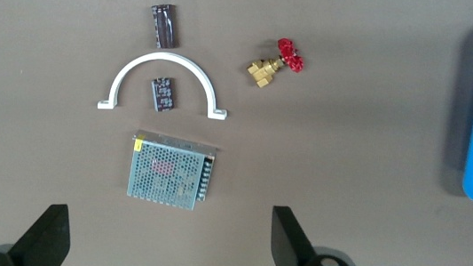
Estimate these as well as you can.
<question>From the camera's view, which way should the gripper move to get away from the brass fitting: left or right?</question>
<answer>left</answer>
<question>If someone viewed this photo upside down, would the white arc-shaped bracket look lower than the brass fitting to them?</question>
<answer>no</answer>
